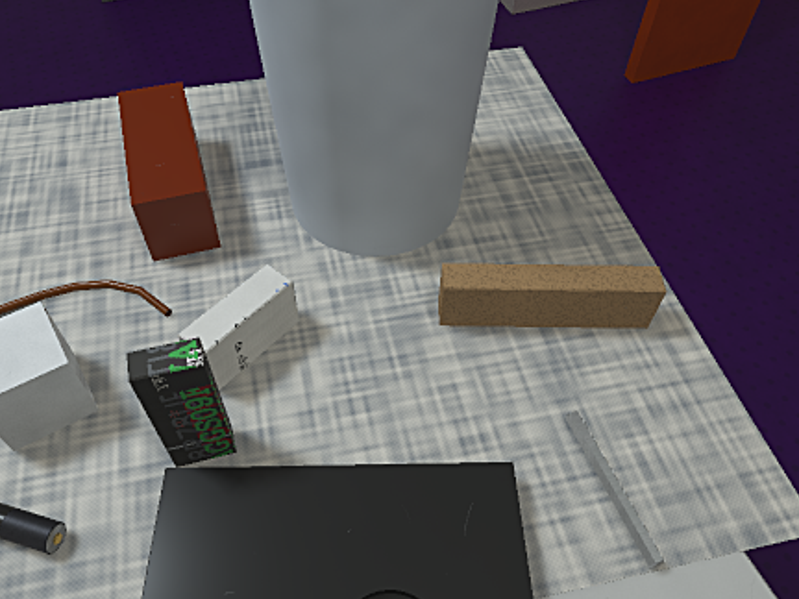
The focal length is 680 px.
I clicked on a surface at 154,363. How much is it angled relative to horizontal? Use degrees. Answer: about 1 degree
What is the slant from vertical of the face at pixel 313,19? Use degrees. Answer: about 2 degrees
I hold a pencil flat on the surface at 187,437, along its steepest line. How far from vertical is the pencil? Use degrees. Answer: about 0 degrees
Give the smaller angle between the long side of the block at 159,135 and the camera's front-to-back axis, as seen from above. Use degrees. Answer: about 19 degrees
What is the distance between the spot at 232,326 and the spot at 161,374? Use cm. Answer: about 7.2 cm
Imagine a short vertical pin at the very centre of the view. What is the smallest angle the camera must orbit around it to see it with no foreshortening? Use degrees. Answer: about 51 degrees
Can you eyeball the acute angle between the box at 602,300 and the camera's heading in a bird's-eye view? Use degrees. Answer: about 88 degrees
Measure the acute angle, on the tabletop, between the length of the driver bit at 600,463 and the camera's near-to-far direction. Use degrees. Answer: about 21 degrees
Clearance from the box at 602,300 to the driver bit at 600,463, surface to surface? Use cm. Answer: about 5.6 cm
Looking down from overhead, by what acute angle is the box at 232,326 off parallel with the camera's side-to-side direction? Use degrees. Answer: about 51 degrees
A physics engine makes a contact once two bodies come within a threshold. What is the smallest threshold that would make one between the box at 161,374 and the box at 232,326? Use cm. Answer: about 2.3 cm
